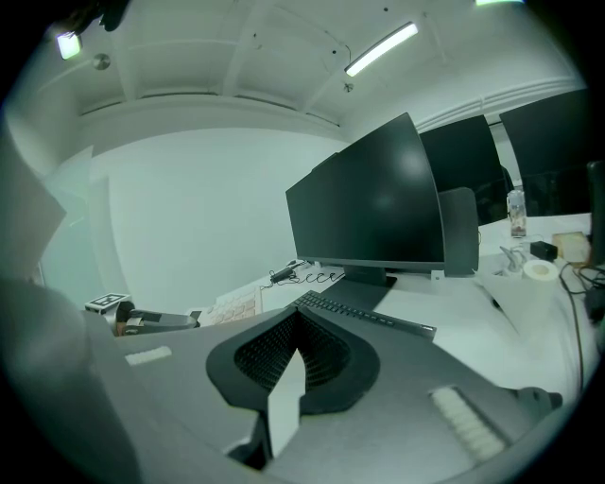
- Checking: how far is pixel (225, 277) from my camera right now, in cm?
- Roughly 124.9 centimeters.
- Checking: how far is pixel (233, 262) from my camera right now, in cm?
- Roughly 129.7 centimeters.
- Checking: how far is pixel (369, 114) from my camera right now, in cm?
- Roughly 195.5 centimeters.
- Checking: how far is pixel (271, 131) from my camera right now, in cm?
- Roughly 164.8 centimeters.
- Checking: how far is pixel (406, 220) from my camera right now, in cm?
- Roughly 23.9 centimeters.
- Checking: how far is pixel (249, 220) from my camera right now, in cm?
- Roughly 140.8 centimeters.
